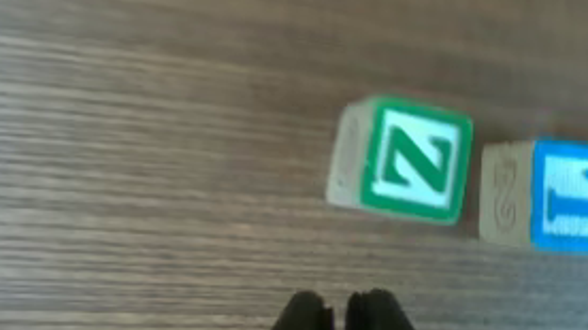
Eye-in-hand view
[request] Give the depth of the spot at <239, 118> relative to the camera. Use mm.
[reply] From the viewpoint of this photo, the spot at <239, 118> is 210 mm away.
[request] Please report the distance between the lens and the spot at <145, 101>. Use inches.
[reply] The distance from the camera to the spot at <145, 101> is 8.1 in.
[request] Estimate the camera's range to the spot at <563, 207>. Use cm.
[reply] The spot at <563, 207> appears at a camera distance of 19.2 cm.
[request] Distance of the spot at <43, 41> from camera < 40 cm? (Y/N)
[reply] Y
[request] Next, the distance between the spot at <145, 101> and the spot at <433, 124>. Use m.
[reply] From the spot at <145, 101> to the spot at <433, 124> it is 0.083 m.
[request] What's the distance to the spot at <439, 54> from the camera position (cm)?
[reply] The estimated depth of the spot at <439, 54> from the camera is 22.5 cm.
